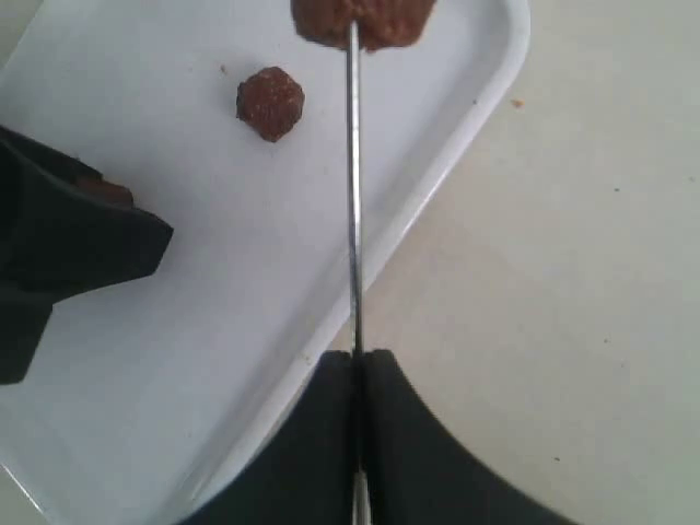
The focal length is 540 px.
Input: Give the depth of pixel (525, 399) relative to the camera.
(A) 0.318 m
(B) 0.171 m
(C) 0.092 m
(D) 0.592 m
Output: (B)
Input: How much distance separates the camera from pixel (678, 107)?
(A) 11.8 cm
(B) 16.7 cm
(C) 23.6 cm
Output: (B)
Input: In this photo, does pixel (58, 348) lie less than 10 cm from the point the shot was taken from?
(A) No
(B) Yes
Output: (A)
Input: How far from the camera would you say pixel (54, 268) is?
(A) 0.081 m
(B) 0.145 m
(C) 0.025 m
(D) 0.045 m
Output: (B)
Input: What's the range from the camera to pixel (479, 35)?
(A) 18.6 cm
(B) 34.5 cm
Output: (A)
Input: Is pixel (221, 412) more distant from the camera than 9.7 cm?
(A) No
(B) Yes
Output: (B)
